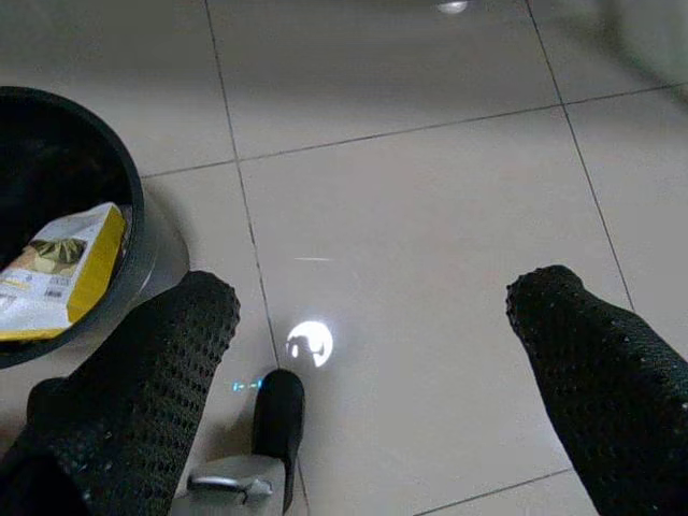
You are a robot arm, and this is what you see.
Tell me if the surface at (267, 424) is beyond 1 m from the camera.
no
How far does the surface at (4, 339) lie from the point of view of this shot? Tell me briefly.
0.414 m, roughly.
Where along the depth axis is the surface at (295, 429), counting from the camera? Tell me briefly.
Close to 0.566 m.
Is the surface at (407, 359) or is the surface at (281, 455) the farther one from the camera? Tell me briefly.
Farther: the surface at (407, 359)
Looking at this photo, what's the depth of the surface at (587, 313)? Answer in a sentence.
It's roughly 0.076 m from the lens.
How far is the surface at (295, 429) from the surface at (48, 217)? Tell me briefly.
roughly 0.415 m
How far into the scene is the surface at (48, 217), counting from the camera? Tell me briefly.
Looks like 0.547 m.
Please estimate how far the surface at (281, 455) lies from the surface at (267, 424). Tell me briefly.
0.043 m
